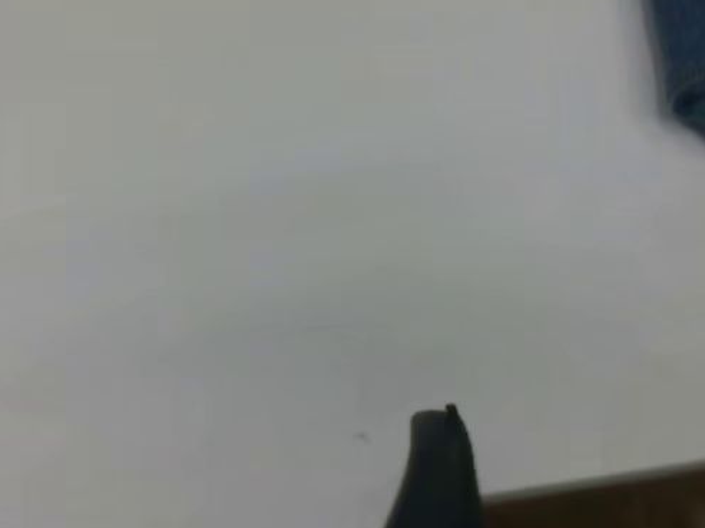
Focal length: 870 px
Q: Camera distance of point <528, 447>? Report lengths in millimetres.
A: About 410 millimetres
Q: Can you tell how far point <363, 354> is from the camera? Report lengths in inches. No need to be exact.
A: About 17 inches
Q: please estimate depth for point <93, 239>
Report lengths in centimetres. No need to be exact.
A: About 48 centimetres
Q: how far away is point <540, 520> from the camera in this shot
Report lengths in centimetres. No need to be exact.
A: About 40 centimetres
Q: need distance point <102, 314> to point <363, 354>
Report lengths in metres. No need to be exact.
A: About 0.14 metres
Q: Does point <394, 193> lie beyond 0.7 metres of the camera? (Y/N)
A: N
